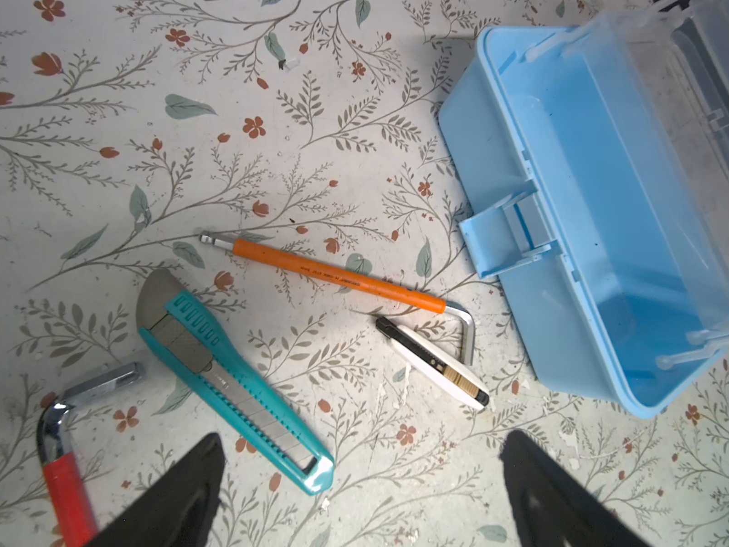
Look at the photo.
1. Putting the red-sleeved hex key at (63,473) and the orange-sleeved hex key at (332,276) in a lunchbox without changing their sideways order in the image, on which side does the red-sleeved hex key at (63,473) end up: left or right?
left
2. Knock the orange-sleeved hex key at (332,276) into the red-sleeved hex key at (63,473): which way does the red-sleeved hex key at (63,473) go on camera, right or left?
left
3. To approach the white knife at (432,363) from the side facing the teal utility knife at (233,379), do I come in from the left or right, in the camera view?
left
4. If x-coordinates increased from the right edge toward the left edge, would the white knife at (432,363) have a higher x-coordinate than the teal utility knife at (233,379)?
no
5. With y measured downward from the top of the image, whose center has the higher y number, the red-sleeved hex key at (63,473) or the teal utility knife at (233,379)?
the red-sleeved hex key
